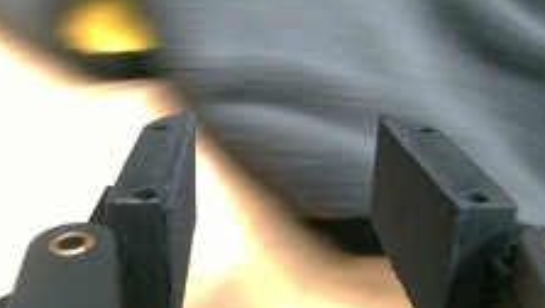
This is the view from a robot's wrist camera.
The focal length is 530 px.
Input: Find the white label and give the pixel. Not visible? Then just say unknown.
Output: unknown
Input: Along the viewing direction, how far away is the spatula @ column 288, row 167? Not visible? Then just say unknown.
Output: unknown
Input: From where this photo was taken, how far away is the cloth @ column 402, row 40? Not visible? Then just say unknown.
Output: It's about 0.217 m away.
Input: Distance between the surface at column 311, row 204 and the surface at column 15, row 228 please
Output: Straight line: 0.082 m.
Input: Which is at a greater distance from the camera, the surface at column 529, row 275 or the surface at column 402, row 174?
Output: That's the surface at column 402, row 174.
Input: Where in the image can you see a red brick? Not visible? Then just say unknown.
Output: unknown
